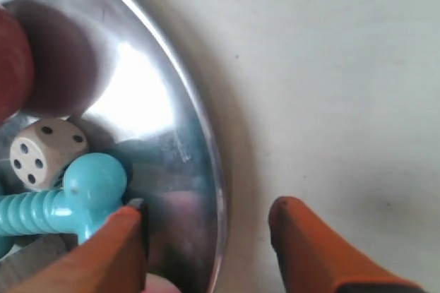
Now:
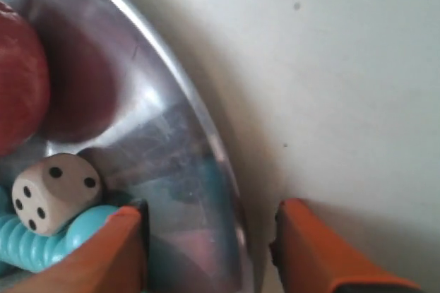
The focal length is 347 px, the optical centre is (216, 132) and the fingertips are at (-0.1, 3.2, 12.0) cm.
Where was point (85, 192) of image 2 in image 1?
[74, 145]
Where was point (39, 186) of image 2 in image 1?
[35, 140]
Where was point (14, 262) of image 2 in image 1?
[16, 230]
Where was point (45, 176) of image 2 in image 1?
[39, 132]
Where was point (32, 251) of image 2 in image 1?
[32, 213]
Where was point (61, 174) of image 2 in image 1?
[52, 131]
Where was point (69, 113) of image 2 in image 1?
[51, 87]
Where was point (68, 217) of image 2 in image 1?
[64, 165]
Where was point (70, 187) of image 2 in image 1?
[62, 142]
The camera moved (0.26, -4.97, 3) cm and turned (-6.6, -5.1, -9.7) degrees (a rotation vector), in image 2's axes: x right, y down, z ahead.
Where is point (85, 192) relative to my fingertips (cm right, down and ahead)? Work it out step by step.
In image 1: (74, 145)
Lens distortion: small
Corrected for the turn = (74, 145) rotated by (6.6, 5.1, 9.7) degrees = (111, 84)
Disparity in y = 84 - 192 = -108 px
Pixels from centre = 84 - 132 = -48 px
Depth = (focal length · move down - pixels from centre · move ahead) / disparity = (347 · (-4.97) - (-48) · 3) / (-108) = (-1724.59 - (-144)) / (-108) = -1580.59 / (-108) = 14.6 cm
Right of the camera = (x - centre x) · depth / focal length = (85 - 216) · 14.6 / 347 = -5.5 cm
Down from the camera = (y - centre y) · depth / focal length = (192 - 132) · 14.6 / 347 = 2.5 cm
From the fingertips = (right, down, depth) - fingertips = (-5.5, 2.5, 14.6) - (-0.1, 3.2, 12.0) = (-5.4, -0.7, 2.6) cm
If I closed now, would that point be between the fingertips? no
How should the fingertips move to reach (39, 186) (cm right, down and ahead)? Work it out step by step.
In image 1: (35, 140)
Lens distortion: small
Corrected for the turn = (35, 140) rotated by (6.6, 5.1, 9.7) degrees = (76, 73)
Disparity in y = 73 - 186 = -113 px
Pixels from centre = 73 - 132 = -59 px
Depth = (focal length · move down - pixels from centre · move ahead) / disparity = (347 · (-4.97) - (-59) · 3) / (-113) = (-1724.59 - (-177)) / (-113) = -1547.59 / (-113) = 13.7 cm
Right of the camera = (x - centre x) · depth / focal length = (39 - 216) · 13.7 / 347 = -7.0 cm
Down from the camera = (y - centre y) · depth / focal length = (186 - 132) · 13.7 / 347 = 2.1 cm
From the fingertips = (right, down, depth) - fingertips = (-7.0, 2.1, 13.7) - (-0.1, 3.2, 12.0) = (-6.9, -1.1, 1.7) cm
If I closed now, would that point be between the fingertips? no
